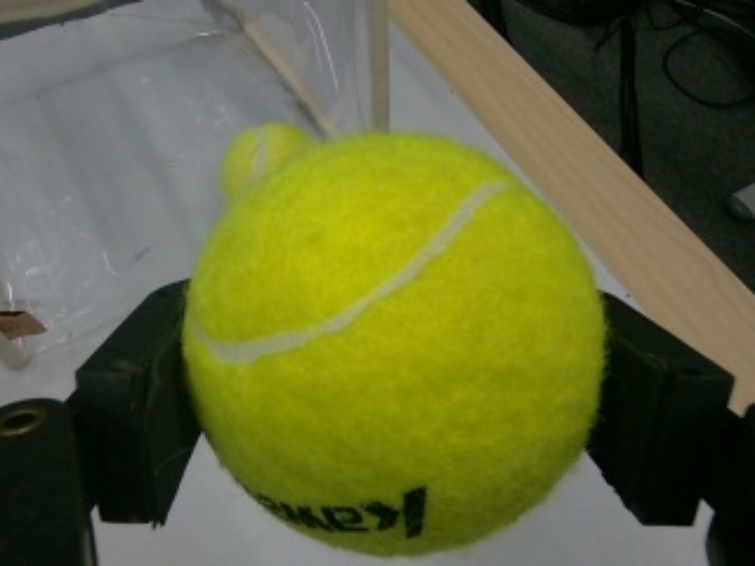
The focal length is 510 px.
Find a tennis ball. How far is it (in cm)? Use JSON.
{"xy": [390, 343], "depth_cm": 6.0}
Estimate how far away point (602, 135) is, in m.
1.24
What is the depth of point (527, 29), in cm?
138.6
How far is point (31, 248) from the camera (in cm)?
32.1
